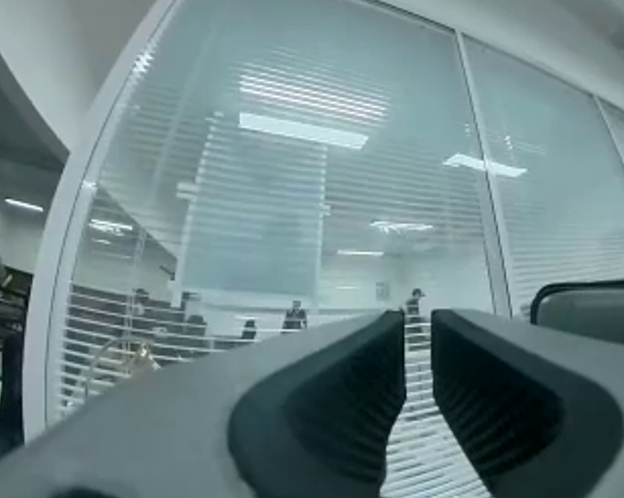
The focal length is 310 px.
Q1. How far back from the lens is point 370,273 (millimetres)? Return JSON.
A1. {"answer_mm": 776}

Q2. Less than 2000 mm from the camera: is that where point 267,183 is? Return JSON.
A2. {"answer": true}

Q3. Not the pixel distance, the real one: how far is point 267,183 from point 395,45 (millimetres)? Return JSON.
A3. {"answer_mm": 709}

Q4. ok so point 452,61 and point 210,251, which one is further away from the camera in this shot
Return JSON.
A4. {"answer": "point 452,61"}

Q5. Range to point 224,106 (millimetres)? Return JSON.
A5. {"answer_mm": 776}

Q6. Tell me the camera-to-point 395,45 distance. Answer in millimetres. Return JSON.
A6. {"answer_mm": 924}

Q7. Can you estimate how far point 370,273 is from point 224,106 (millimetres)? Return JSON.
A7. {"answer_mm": 574}

